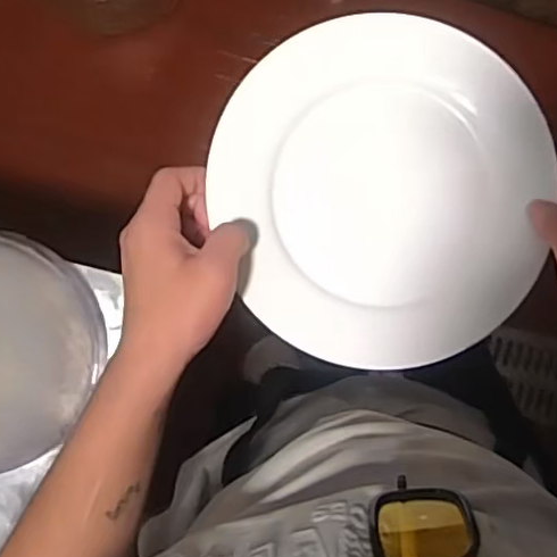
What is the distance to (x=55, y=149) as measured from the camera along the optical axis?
66.05 inches

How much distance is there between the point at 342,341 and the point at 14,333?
26.6cm

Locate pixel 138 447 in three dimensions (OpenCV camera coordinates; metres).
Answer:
(-0.089, 0.108, 0.439)

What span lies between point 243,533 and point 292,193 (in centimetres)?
26.2

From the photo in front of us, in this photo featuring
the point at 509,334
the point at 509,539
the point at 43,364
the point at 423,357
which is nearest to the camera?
the point at 509,539

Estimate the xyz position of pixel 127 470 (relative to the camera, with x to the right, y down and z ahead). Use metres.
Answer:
(-0.095, 0.122, 0.436)

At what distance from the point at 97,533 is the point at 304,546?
0.634ft

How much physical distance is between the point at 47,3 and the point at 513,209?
4.323 ft

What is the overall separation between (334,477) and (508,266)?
0.219 metres

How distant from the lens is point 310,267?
50.5 centimetres

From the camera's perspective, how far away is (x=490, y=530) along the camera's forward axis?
0.304 metres

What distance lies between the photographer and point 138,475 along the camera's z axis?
0.443 meters

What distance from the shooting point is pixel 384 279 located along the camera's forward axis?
50.4 cm

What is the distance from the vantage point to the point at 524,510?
335 millimetres

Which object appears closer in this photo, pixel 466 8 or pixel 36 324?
pixel 36 324

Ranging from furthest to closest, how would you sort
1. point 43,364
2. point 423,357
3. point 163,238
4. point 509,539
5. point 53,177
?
point 53,177 → point 43,364 → point 423,357 → point 163,238 → point 509,539

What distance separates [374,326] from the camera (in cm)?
49.7

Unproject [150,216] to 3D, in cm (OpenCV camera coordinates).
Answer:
(-8.1, -3.9, 45.2)

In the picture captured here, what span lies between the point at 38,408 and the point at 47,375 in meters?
0.028

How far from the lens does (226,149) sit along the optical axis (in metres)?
0.495

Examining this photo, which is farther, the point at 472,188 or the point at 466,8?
the point at 466,8

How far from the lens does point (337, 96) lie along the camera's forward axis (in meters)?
0.500
